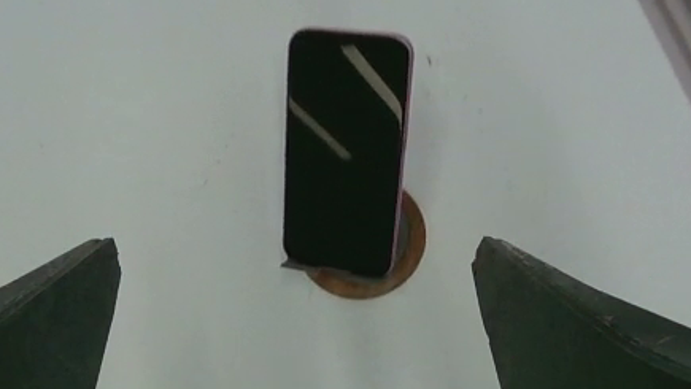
how far in front of the tool tip is the phone, along the approach
A rough figure will do.
17 centimetres

What is the lateral distance, with direction, from the gripper tips to the phone? A rough figure will do.
3 centimetres to the right

